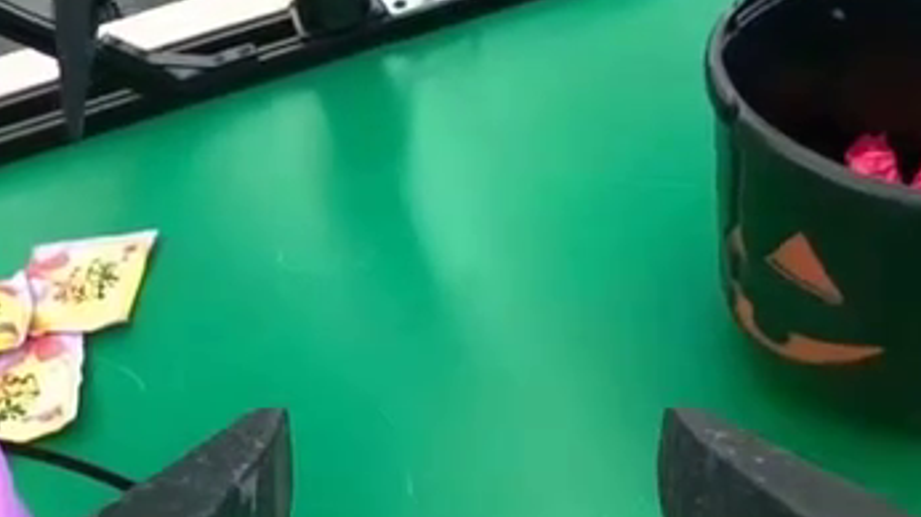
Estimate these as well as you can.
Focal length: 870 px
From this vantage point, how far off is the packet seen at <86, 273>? Around 50.7 centimeters.
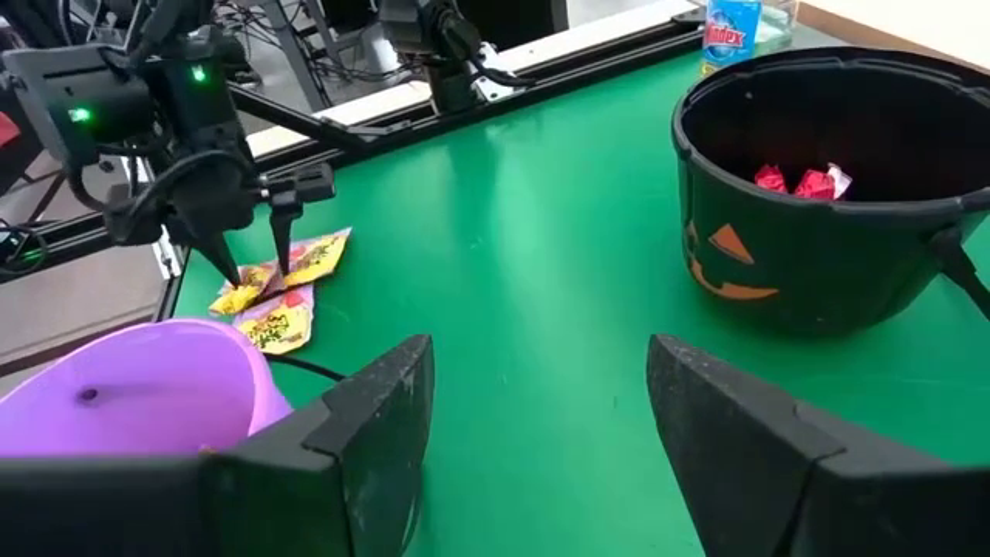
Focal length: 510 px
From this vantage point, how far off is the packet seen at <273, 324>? Around 45.0 centimeters.
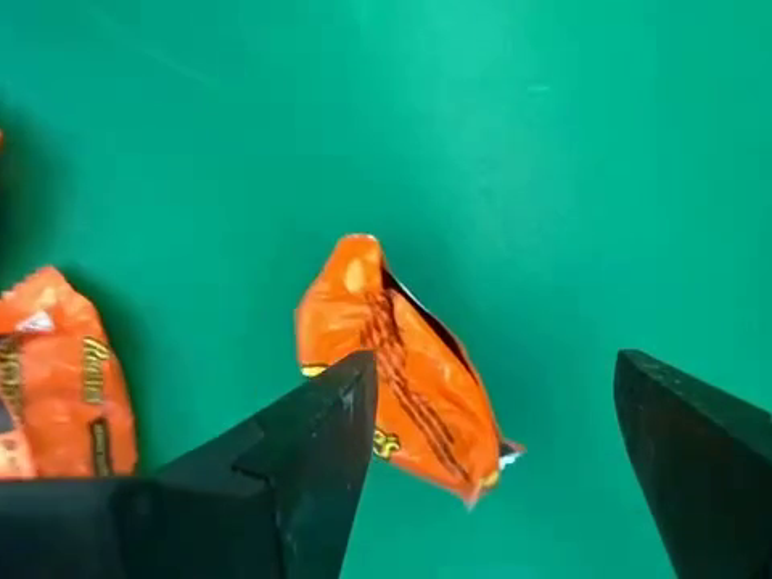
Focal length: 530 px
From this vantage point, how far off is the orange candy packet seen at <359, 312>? Around 12.9 centimeters.
